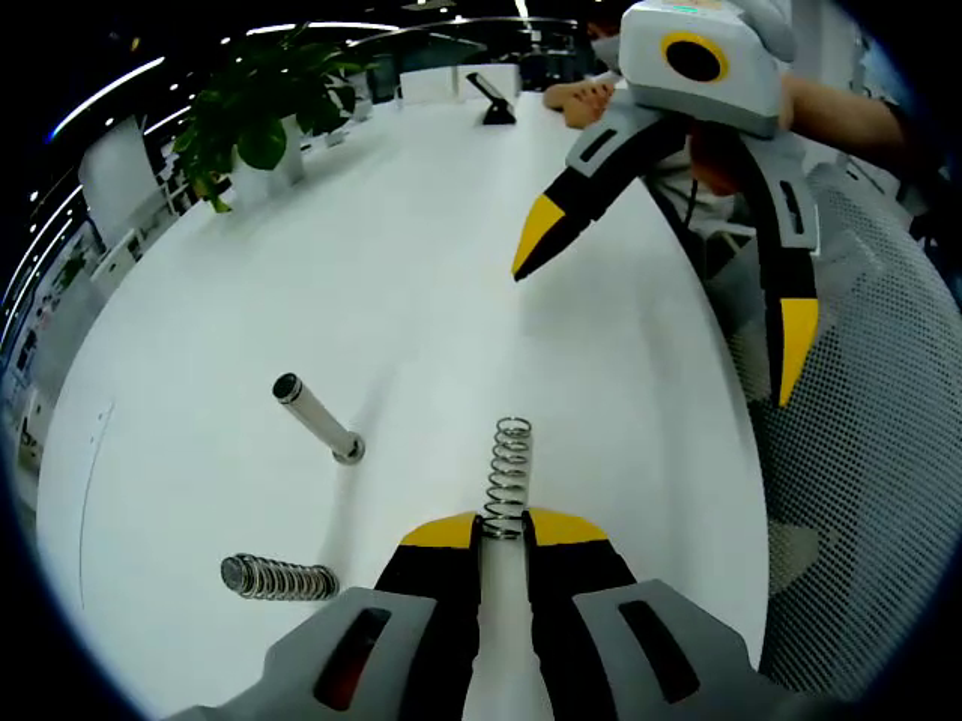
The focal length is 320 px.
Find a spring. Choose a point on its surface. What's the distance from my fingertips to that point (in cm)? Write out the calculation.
Where the fingertips would meet: pixel (504, 514), depth ≈ 11.6 cm
Spring: pixel (508, 473), depth ≈ 13.6 cm
Ahead = object depth - fingertip depth = 13.6 - 11.6 = 2.0 cm
Right of the fingertips ≈ 0.3 cm
Down from the fingertips ≈ -1.0 cm
Total distance = √(ahead² + right² + down²) = √(2.0² + 0.3² + (-1.0)²) = 2.3 cm
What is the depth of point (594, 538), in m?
0.081
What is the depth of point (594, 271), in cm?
22.0
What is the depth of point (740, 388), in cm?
15.7
